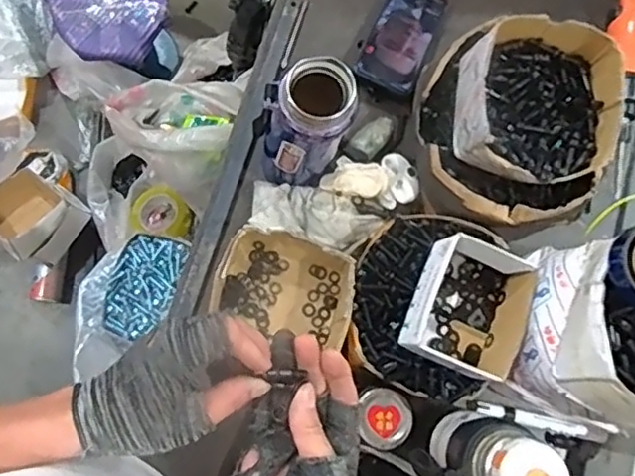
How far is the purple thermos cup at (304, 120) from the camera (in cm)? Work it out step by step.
Edges: (310, 57), (310, 184)
Actual size ~ 13.0 cm
Size in pixels = 184 - 57 = 127 px
Focal length ~ 630 px
Distance from the camera = focal length * actual size / size in pixels = 630 * 13.0 / 127 = 64.5 cm
